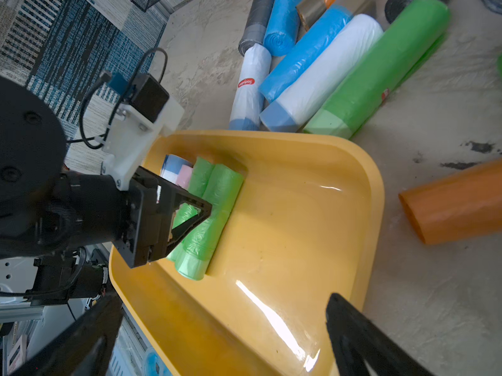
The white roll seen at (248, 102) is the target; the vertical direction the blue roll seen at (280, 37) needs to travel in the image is down.
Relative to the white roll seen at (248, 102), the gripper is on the left.
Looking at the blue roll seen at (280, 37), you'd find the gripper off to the left in this shot.
